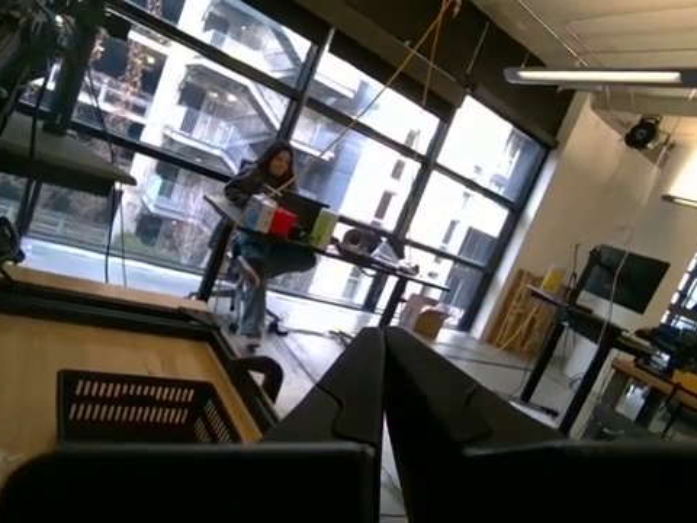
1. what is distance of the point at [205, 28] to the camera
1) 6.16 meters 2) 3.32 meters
2
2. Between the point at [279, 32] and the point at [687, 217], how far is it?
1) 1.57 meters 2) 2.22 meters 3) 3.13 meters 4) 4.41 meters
4
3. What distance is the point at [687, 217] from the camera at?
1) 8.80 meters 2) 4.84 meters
2
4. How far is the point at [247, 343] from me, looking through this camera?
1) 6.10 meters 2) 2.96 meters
2
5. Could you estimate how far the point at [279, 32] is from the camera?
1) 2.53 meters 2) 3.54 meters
2
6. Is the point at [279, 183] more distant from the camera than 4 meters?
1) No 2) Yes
1
